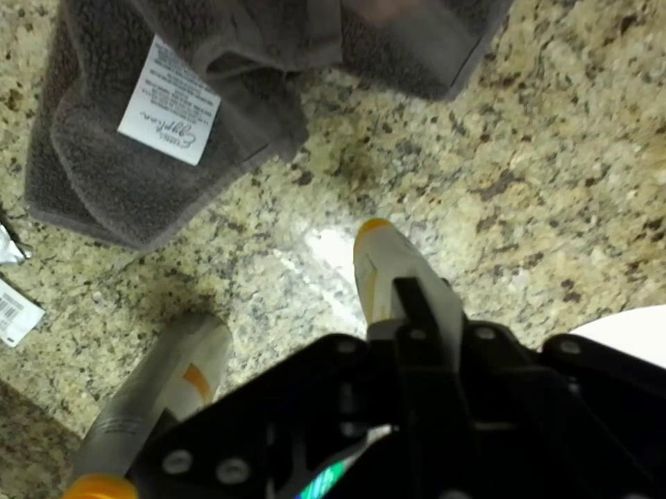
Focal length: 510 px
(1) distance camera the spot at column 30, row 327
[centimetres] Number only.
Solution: 38.2
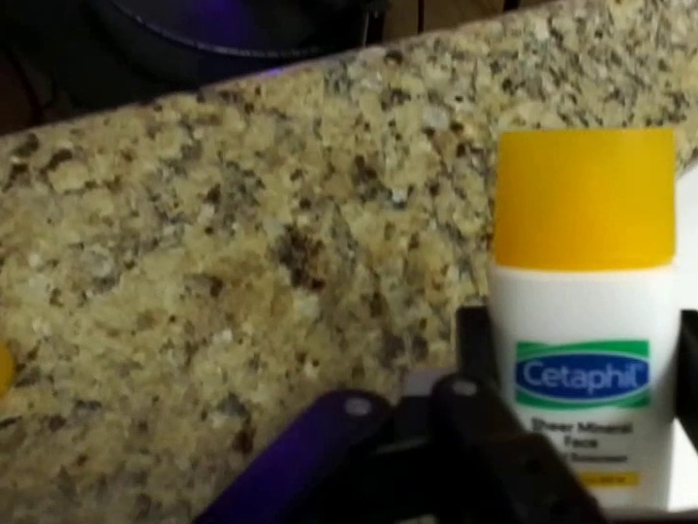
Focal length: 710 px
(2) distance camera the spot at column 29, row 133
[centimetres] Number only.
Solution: 28.2
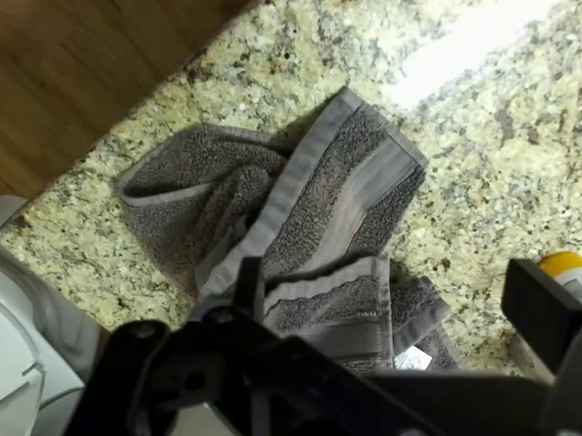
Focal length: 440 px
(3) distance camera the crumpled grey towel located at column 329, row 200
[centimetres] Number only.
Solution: 34.1
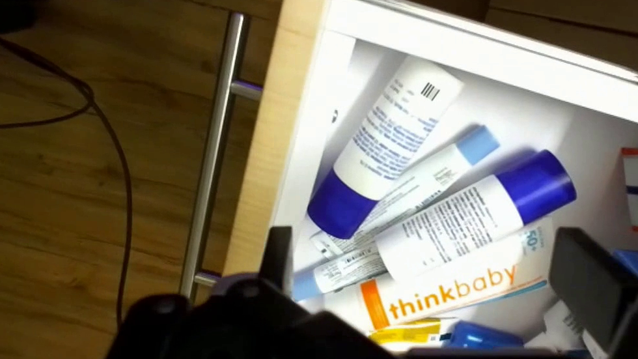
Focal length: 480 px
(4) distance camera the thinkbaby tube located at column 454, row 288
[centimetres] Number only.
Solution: 32.0
